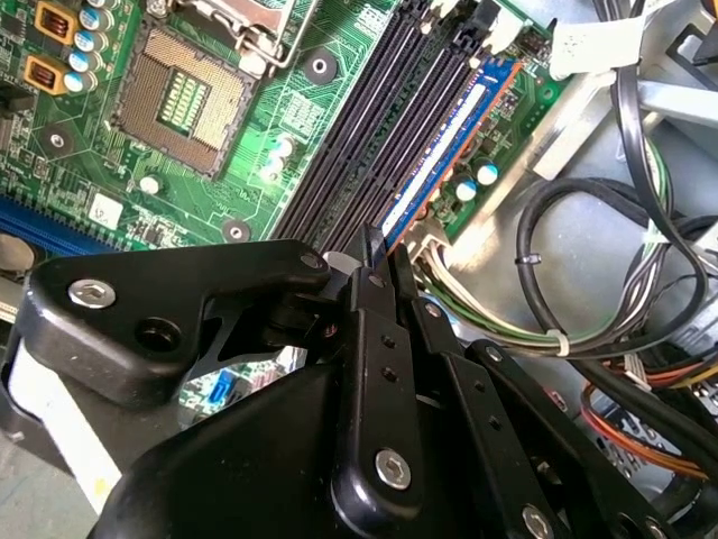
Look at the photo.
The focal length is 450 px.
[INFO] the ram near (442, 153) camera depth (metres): 0.149
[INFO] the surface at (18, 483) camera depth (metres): 0.185
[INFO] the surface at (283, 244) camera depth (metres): 0.113
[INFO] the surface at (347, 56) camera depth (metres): 0.157
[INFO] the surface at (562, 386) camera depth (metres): 0.240
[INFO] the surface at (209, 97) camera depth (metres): 0.162
